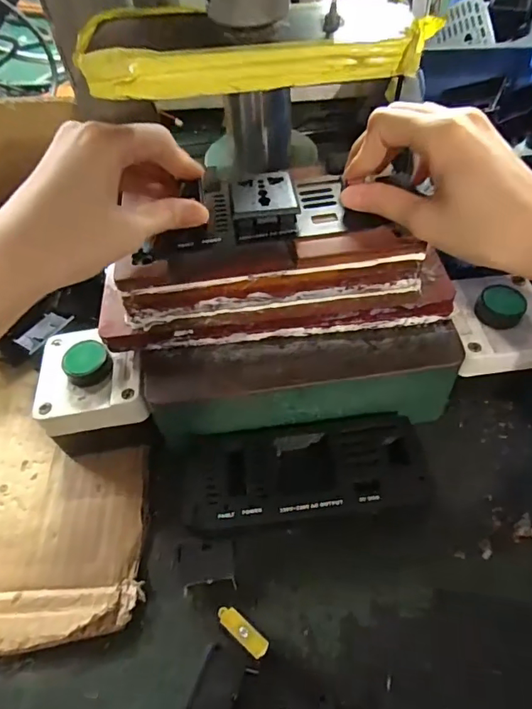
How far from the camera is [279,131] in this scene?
0.41 metres

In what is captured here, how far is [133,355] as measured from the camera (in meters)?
0.33

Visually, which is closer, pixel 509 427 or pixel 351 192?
pixel 351 192

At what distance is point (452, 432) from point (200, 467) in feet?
0.56

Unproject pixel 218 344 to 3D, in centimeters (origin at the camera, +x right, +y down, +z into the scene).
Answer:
(-3.0, -0.6, 31.3)

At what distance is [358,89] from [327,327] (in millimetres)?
362

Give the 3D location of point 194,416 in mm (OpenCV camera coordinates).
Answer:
(-44, 39, 310)

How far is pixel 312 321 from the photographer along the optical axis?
0.30 m

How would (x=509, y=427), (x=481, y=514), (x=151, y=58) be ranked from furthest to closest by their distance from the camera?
1. (x=509, y=427)
2. (x=481, y=514)
3. (x=151, y=58)

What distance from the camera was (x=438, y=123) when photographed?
0.24 meters

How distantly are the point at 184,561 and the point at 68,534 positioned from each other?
0.250 ft

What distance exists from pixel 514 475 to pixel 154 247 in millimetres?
268

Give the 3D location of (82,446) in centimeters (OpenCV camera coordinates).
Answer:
(-12.3, 6.2, 33.7)

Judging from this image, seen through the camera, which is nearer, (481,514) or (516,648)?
(516,648)

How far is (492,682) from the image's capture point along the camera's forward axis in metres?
0.26

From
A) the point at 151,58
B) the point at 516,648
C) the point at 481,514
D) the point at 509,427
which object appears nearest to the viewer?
the point at 151,58

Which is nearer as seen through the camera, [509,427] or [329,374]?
[329,374]

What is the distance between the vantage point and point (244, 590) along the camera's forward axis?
284 mm

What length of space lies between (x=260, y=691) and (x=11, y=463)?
0.21 m

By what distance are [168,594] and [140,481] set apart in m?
0.07

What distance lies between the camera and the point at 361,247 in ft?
0.94

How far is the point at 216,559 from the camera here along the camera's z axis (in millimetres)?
291

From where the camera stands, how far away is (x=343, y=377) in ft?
0.96
